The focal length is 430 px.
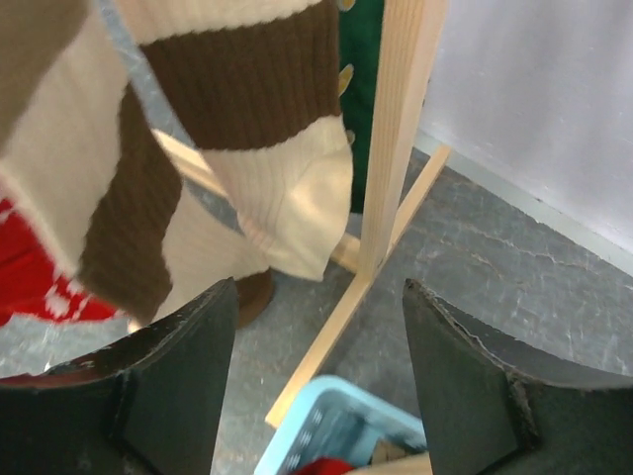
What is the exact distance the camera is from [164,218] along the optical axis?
173 mm

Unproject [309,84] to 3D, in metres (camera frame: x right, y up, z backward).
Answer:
(-0.003, 0.065, -0.182)

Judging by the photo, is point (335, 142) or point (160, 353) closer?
point (160, 353)

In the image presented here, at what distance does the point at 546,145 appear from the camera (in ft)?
1.143

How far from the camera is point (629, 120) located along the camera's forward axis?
289 millimetres

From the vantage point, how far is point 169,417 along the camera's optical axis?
0.084 meters

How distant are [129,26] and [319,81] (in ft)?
0.249

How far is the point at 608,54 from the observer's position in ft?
0.883

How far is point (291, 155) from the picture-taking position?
217 millimetres

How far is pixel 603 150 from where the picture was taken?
1.042 ft

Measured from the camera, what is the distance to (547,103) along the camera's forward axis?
0.320 meters

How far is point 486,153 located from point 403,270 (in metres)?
0.142

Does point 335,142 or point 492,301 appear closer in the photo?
point 335,142

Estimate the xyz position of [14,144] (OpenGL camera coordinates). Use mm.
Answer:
(-57, 17, -81)

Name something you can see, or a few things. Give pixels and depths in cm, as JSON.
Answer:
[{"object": "brown-and-cream striped sock", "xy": [254, 89], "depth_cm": 17.2}]

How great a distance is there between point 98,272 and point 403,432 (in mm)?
196

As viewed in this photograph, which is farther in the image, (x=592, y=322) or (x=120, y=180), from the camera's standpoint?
(x=592, y=322)

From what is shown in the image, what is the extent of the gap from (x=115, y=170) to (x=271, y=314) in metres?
0.235
